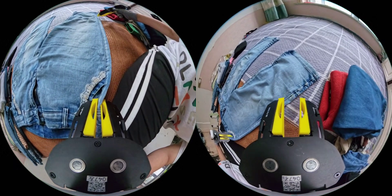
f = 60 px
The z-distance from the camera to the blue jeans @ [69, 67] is 23.4 cm.
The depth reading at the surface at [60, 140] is 27.7 cm.
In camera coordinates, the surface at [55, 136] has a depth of 23.5 cm.
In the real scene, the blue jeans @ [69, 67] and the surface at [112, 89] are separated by 25.2 cm, point to point.
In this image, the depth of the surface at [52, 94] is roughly 21.8 cm.
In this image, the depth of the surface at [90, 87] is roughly 27.5 cm.
